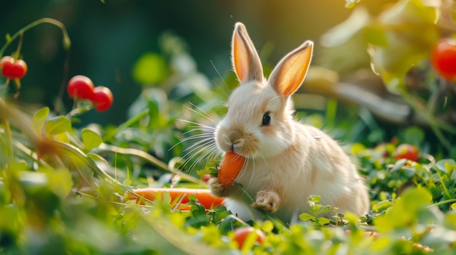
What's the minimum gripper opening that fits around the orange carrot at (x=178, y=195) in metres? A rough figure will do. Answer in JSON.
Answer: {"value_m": 0.02}
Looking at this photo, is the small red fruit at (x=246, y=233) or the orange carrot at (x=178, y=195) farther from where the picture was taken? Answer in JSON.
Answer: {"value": "orange carrot"}
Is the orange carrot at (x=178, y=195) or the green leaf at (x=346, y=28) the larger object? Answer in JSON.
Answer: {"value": "orange carrot"}
